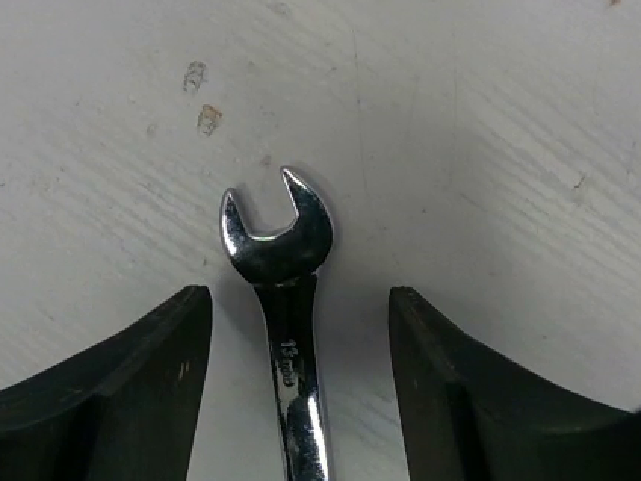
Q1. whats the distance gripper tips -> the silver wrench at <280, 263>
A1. That's about 1.1 cm.

